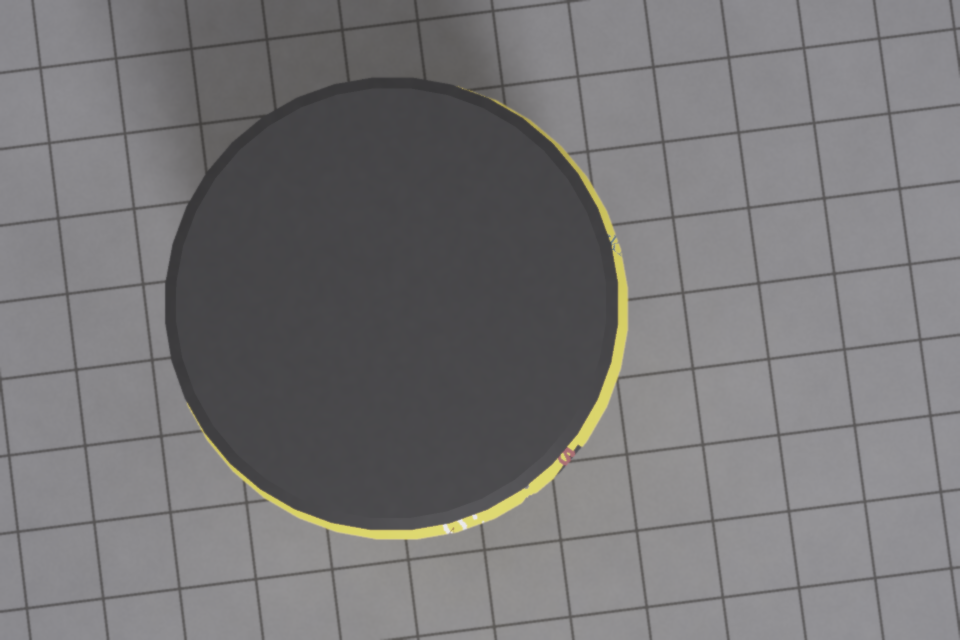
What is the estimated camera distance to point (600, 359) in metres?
0.248

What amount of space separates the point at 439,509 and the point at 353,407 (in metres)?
0.020

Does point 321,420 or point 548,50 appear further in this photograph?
point 548,50

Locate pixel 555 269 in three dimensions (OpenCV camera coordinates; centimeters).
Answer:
(1.1, -0.7, 24.8)

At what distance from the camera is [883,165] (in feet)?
1.213

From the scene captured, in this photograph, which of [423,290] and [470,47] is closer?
[423,290]

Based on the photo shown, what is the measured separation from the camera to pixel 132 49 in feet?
1.216

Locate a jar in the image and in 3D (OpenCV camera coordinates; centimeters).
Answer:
(396, 307), at (-1.2, -0.2, 24.8)

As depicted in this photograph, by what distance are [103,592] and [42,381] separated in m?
0.048

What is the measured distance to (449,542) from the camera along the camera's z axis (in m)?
0.367

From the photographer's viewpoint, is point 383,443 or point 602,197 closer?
point 383,443

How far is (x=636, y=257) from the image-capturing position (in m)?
0.369

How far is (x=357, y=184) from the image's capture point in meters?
0.249

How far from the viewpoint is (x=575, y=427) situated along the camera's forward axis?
9.78 inches

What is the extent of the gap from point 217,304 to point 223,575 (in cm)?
13.3

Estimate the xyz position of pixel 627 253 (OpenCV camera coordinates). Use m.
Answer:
(0.032, -0.015, 0.369)

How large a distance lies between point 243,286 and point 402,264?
0.024 m

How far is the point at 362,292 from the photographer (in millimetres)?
248
